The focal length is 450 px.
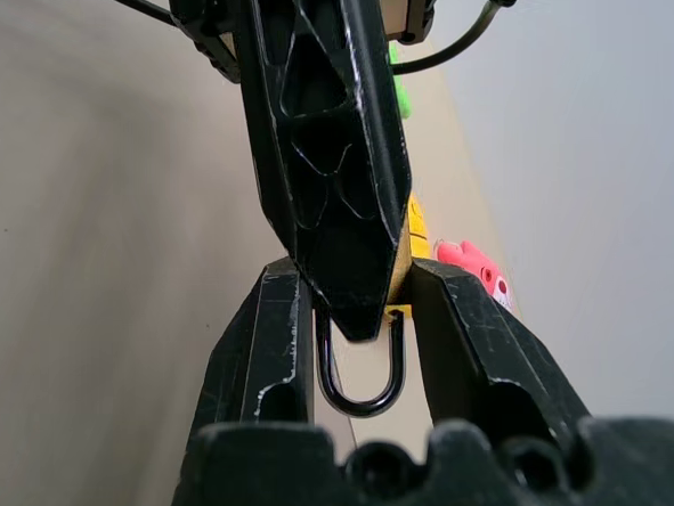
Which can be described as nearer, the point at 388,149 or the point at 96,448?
the point at 388,149

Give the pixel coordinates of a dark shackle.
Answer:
[360,375]

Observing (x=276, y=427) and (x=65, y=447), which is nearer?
(x=276, y=427)

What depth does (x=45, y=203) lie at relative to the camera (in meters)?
0.168

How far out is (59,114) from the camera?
0.183 m

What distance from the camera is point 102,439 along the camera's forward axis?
0.156 m

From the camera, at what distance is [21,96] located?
0.570 ft

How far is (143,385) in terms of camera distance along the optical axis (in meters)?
0.174

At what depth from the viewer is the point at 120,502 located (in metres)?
0.154

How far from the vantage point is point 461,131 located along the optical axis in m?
0.580

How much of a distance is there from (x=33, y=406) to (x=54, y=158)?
0.095 metres

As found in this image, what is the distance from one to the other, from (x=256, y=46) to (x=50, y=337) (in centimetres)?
13.6

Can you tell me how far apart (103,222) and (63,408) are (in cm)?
7.3

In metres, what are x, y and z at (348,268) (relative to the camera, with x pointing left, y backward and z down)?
(-0.002, -0.078, 0.003)

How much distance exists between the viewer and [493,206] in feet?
1.867

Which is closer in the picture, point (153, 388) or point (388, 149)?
point (388, 149)

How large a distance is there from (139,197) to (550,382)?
184 mm

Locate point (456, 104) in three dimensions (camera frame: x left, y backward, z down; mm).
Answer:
(-158, -593, -196)
